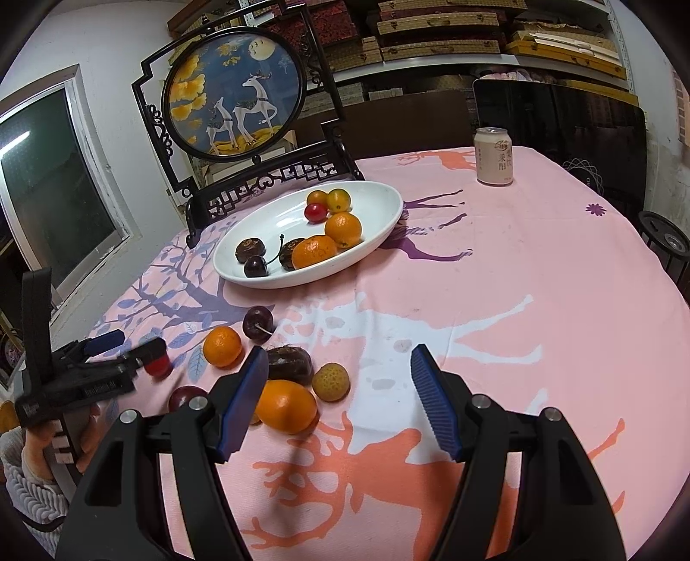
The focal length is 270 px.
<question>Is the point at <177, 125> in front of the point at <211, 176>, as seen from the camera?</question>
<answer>yes</answer>
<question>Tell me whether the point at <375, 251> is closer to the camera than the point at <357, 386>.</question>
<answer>no</answer>
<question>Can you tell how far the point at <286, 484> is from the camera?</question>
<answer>about 126 mm</answer>
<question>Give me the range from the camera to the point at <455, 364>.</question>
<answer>about 163 mm</answer>
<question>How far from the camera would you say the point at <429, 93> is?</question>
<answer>about 875 mm</answer>
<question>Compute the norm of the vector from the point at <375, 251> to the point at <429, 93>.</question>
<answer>about 1016 mm</answer>
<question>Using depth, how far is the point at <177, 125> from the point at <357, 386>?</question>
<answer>about 580 mm</answer>
